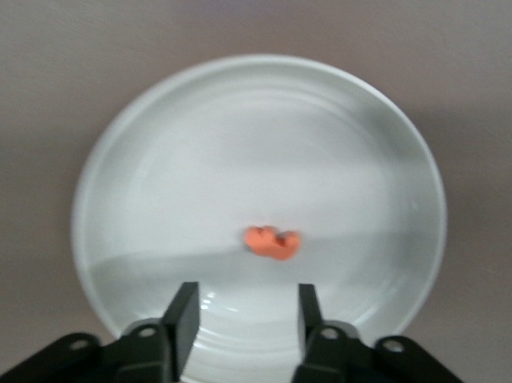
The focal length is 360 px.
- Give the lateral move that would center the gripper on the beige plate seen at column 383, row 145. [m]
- 0.071 metres right
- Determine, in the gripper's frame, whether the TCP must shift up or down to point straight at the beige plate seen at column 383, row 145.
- up
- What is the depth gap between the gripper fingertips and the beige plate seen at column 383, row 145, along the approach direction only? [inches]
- 1.6 inches
